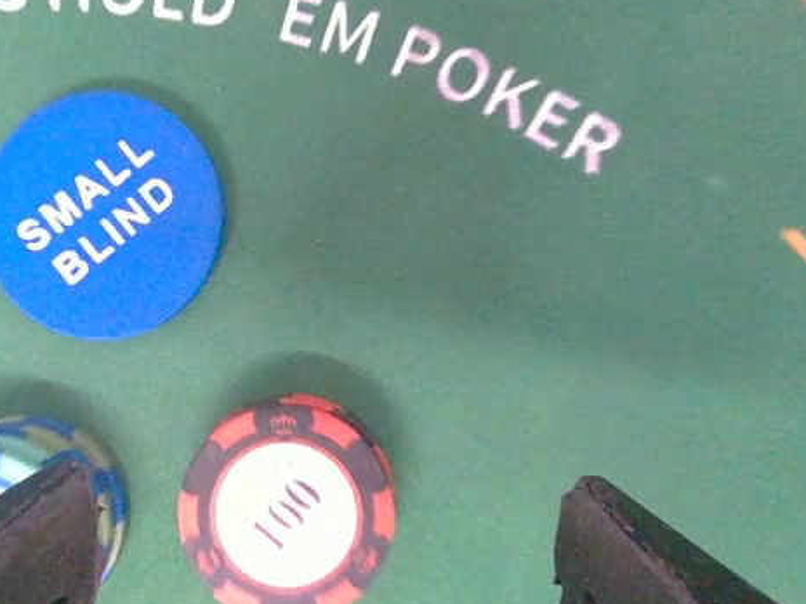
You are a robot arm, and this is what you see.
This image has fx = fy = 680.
### Given that the chip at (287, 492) won't move, must the blue disc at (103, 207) go left or right to reach it?
(A) left
(B) right
B

### Is the blue disc located up or down from the chip, as seen in the picture?
(A) up
(B) down
A

